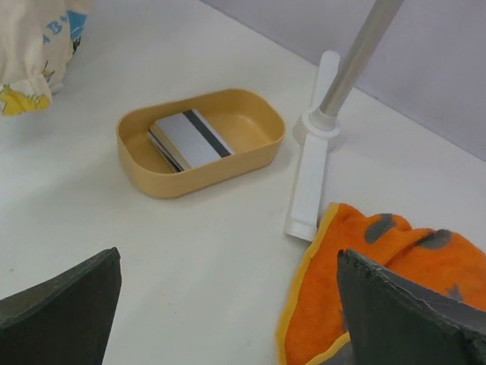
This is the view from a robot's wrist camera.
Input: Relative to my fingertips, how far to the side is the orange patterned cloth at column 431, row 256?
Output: 20.0 centimeters to the right
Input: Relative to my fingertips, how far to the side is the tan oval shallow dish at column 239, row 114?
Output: 1.2 centimeters to the right
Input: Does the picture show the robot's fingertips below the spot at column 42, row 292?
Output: no
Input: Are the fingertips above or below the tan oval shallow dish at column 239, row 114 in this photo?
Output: below
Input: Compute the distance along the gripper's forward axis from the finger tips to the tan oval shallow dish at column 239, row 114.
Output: approximately 32.7 centimeters
